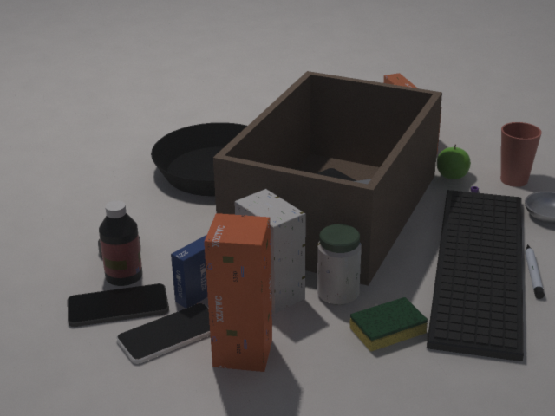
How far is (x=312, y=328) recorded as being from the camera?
4.140 feet

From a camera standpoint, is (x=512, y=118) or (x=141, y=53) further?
(x=141, y=53)

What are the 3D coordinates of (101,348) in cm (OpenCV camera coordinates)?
(-24.6, 19.8, 123.0)

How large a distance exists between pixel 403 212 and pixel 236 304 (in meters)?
0.446

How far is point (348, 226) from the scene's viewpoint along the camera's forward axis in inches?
50.86

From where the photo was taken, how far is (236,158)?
135.2 cm

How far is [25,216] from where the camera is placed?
1540mm

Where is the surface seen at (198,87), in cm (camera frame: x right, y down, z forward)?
(-18.3, -27.9, 202.2)

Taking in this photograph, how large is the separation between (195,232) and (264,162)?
17.1 centimetres

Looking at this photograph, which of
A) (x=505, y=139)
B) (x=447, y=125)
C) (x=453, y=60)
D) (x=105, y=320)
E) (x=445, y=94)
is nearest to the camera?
(x=105, y=320)

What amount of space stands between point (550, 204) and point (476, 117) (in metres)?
0.378

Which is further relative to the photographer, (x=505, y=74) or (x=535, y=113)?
(x=505, y=74)

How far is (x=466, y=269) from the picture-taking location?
53.50 inches

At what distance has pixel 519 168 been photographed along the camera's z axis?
5.193 feet

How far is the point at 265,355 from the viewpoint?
1.183 meters

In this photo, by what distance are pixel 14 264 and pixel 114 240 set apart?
20.7 cm

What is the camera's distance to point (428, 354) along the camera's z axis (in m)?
1.210
